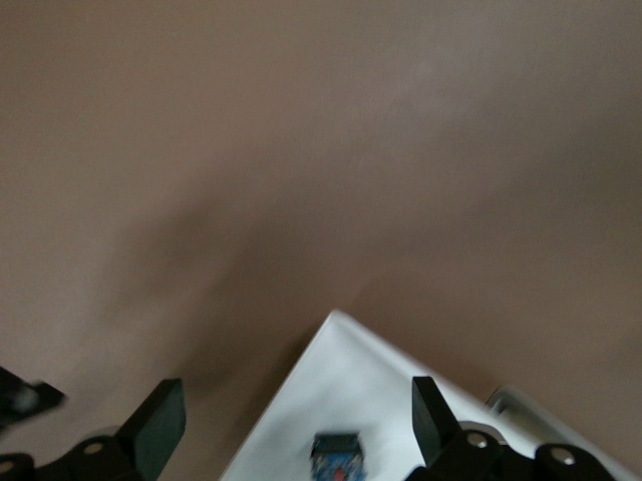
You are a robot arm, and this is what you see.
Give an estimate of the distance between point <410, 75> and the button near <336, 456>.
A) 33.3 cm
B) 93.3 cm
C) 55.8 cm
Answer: A) 33.3 cm
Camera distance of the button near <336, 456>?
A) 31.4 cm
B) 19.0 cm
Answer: A) 31.4 cm
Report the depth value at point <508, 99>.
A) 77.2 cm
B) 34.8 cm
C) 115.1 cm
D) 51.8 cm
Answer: B) 34.8 cm
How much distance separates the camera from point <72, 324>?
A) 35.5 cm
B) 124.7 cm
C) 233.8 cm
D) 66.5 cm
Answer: A) 35.5 cm
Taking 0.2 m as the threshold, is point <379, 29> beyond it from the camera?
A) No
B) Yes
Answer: B) Yes
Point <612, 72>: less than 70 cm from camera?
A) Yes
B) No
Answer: A) Yes
